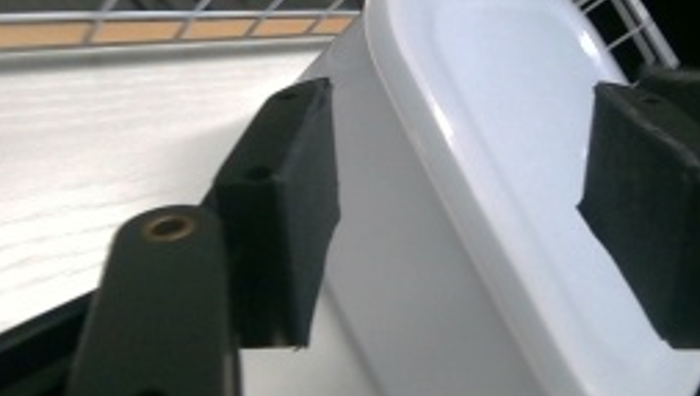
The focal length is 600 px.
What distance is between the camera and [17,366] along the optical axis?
0.240 feet

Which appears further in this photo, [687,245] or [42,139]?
[42,139]

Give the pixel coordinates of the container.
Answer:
(488, 90)

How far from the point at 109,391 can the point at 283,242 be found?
3.2 cm

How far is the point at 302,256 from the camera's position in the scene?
0.089 metres

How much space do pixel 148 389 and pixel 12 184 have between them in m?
0.268

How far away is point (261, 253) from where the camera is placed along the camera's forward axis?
0.084 m

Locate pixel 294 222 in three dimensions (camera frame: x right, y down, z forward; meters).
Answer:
(-0.007, 0.003, 0.085)

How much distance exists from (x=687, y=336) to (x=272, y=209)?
6.1 cm

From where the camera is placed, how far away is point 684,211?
7.6cm

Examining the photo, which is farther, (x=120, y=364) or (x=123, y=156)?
(x=123, y=156)

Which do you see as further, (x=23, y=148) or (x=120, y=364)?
(x=23, y=148)

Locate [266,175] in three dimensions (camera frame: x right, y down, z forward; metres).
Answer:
(-0.011, -0.003, 0.084)

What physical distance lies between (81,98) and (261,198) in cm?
27.4

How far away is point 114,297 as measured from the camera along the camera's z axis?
0.217 feet

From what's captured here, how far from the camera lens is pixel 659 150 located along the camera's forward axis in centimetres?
8.3

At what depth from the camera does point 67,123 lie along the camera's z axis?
31.1 cm

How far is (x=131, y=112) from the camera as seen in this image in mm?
332
